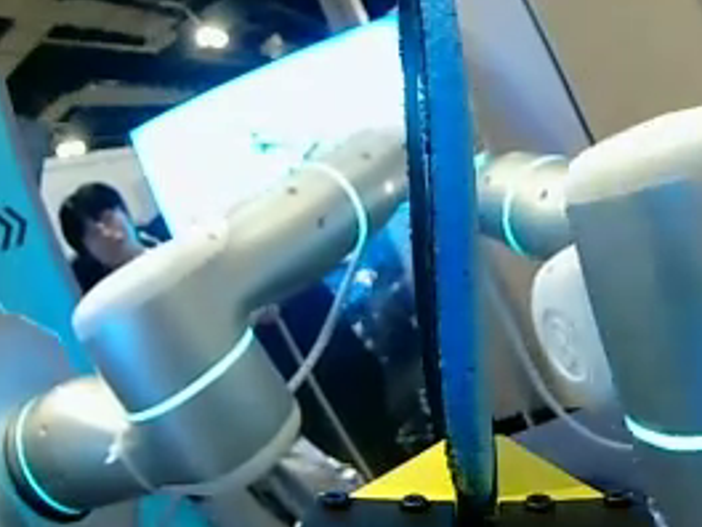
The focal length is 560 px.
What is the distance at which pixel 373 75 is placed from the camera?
1.849 m

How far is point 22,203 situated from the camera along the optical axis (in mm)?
2392

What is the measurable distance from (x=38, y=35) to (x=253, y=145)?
299.2 centimetres

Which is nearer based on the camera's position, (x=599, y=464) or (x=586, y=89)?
(x=599, y=464)

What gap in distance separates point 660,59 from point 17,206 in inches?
110.90

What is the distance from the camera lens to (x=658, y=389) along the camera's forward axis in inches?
6.61

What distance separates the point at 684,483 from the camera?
170mm

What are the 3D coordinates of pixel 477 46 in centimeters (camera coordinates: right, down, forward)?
(41.6, -75.2, 179.8)

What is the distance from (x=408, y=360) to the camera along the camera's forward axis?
2.377 meters

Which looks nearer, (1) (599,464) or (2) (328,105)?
(1) (599,464)

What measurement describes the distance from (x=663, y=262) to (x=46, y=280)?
2737mm

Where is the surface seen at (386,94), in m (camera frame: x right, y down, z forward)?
(0.111, -0.577, 1.860)

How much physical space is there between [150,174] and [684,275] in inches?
75.16

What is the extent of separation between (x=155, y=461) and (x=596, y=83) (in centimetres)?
172.6

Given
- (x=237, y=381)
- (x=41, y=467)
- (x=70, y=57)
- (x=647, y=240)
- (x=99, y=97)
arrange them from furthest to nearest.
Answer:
(x=99, y=97)
(x=70, y=57)
(x=41, y=467)
(x=237, y=381)
(x=647, y=240)

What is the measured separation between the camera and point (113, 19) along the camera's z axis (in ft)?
12.829

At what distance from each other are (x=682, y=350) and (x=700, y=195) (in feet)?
0.168

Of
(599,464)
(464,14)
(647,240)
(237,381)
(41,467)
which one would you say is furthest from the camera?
(464,14)

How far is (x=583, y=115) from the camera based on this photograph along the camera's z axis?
1.647 metres

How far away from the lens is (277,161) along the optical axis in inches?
73.46

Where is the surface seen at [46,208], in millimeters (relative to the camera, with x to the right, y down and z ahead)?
(-1564, -245, 2531)

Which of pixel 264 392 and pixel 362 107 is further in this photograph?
pixel 362 107

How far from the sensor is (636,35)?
1.606m
